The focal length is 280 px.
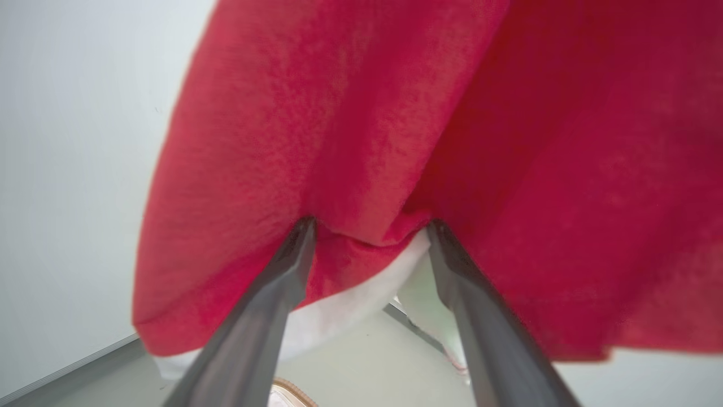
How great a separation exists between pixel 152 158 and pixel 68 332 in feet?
1.093

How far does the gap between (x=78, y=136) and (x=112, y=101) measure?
6.6cm

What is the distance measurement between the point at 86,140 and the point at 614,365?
935 mm

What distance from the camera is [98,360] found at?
0.541 m

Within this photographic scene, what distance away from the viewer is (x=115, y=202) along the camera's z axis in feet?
1.382

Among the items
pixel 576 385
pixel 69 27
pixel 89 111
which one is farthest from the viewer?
pixel 576 385

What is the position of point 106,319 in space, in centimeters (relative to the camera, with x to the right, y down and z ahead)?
(-46.5, 21.3, 48.5)

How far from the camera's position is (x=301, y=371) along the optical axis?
24.46 inches

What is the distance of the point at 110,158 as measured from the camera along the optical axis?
15.60 inches

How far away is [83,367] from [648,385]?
42.13 inches

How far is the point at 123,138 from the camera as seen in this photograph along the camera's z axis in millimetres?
402

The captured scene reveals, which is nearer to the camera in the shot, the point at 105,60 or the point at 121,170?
the point at 105,60

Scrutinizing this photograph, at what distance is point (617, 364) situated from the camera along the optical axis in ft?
1.562

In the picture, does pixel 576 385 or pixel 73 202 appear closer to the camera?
pixel 73 202

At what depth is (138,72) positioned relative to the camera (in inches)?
15.68

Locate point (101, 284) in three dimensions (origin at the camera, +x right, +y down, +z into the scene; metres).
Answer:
(-0.443, 0.138, 0.454)

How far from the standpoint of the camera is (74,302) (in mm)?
432

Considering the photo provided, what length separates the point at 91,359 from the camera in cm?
50.6

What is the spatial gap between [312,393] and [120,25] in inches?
28.42

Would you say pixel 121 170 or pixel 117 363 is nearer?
pixel 121 170

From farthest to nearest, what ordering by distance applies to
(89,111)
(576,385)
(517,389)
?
1. (576,385)
2. (89,111)
3. (517,389)

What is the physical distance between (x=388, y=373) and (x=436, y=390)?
119 mm

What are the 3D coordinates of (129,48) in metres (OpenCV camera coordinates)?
(-0.333, -0.223, 0.381)
